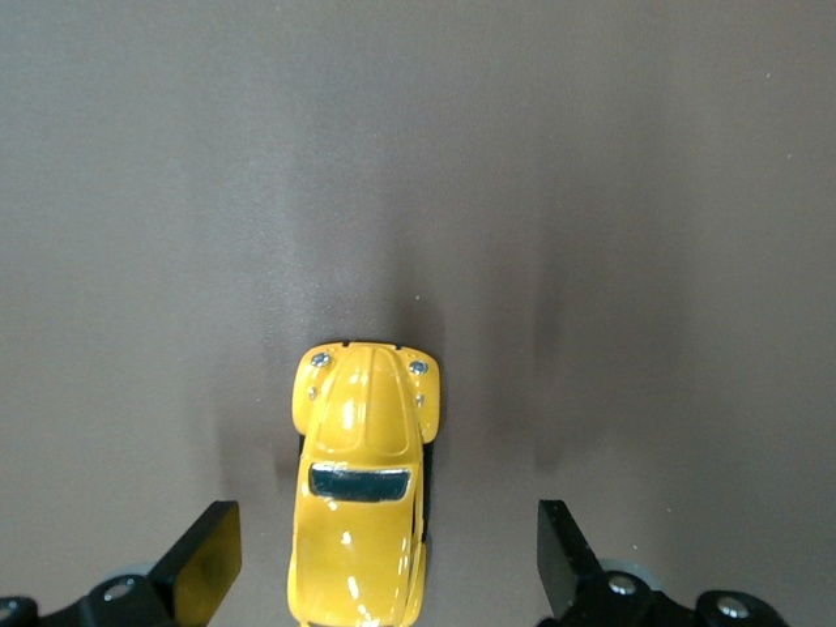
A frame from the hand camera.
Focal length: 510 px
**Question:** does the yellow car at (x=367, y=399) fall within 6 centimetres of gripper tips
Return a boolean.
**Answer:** true

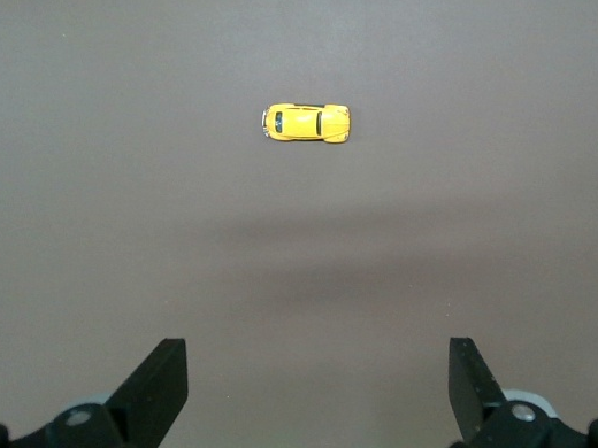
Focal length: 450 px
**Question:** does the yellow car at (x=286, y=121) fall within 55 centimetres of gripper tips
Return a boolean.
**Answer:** true

